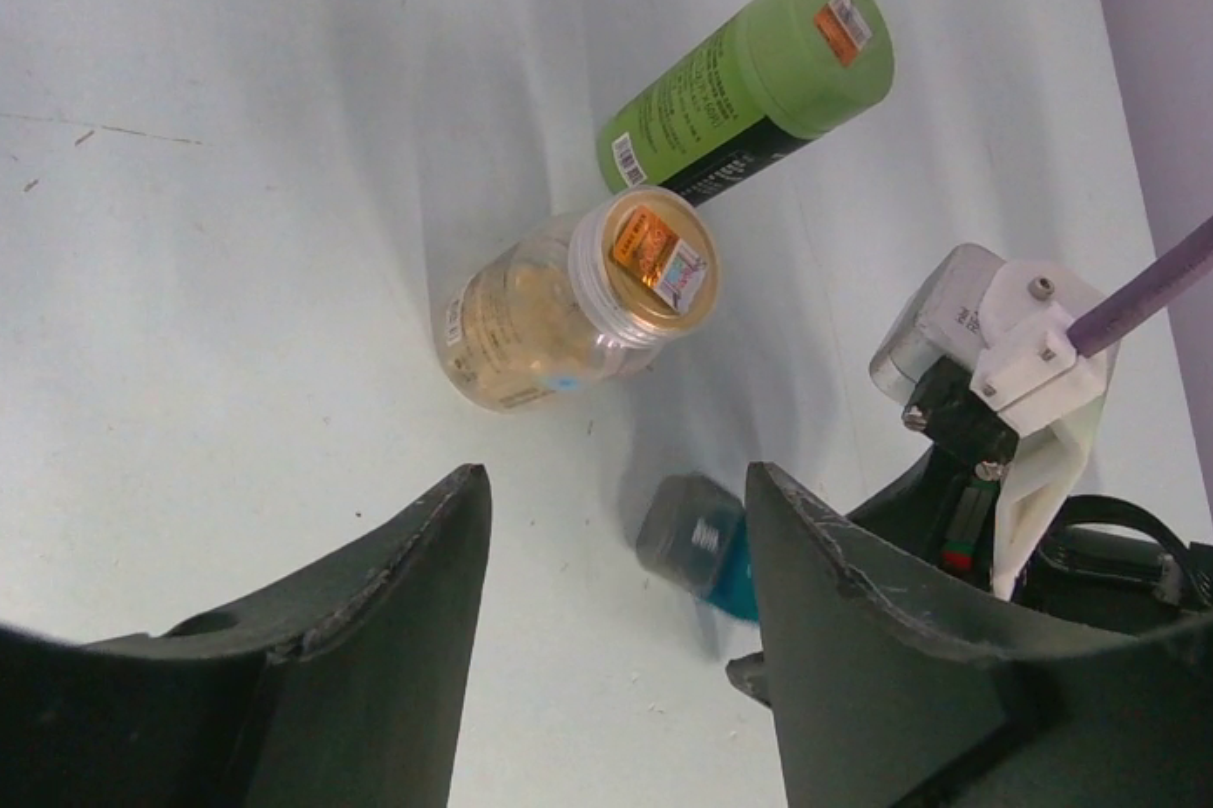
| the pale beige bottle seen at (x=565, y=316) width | 2 inches. |
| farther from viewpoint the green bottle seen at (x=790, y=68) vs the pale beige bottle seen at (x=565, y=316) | The green bottle. |
